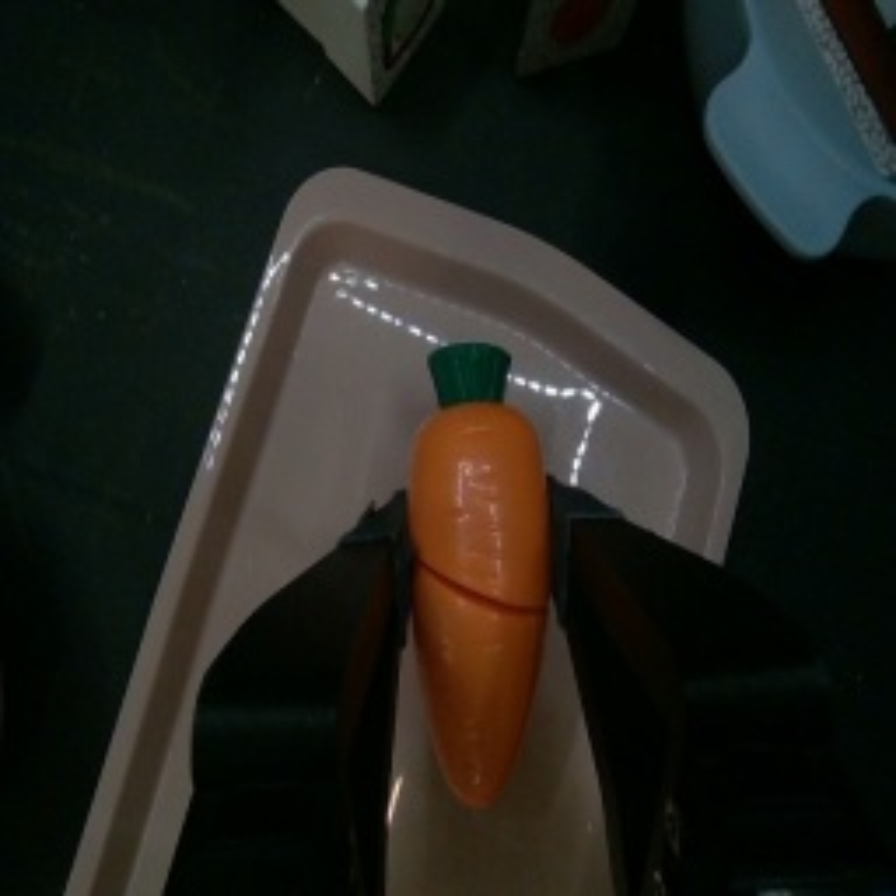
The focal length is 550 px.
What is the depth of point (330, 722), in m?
0.07
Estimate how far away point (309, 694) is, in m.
0.07
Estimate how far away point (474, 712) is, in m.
0.12
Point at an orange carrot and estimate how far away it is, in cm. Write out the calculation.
Pixel: (477, 649)
Edges: (415, 578), (548, 571)
Apparent span = √((548 - 415)² + (578 - 571)²) = 133 px
Real span ≈ 3.0 cm
Depth = focal length × real span / apparent span = 550 × 3.0 / 133 = 12.4 cm
